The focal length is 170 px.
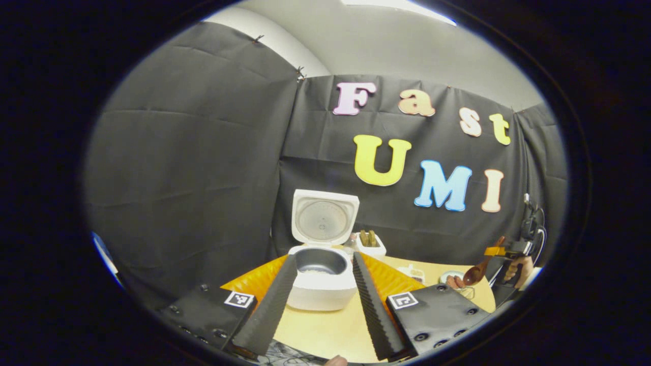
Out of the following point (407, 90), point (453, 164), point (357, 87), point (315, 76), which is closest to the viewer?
point (453, 164)

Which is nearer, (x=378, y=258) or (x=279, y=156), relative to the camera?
(x=378, y=258)

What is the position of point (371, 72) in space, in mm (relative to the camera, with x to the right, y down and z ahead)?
(823, -2421, 2236)

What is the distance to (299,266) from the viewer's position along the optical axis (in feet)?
2.09

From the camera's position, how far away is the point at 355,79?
1.10 meters

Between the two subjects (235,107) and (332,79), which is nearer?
(235,107)

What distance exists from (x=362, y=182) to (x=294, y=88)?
1.17m

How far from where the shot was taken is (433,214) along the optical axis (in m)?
0.89

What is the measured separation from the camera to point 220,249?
780 millimetres

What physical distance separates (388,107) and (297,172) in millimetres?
884

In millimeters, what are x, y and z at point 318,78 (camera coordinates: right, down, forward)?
(-85, -1180, 1237)

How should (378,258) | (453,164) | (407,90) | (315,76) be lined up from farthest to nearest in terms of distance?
(315,76)
(407,90)
(453,164)
(378,258)

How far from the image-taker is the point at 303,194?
63.5cm

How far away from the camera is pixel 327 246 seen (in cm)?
70.9

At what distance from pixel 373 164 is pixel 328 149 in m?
0.34

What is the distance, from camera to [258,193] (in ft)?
3.52

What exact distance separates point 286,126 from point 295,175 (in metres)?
0.50

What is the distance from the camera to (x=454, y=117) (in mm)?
799

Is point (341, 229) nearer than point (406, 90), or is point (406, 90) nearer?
point (341, 229)

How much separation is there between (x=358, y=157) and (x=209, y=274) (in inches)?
52.68

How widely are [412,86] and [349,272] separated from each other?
56.75 inches

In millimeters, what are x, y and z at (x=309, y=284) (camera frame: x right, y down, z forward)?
(-50, 333, 400)

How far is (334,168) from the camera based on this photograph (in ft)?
3.71
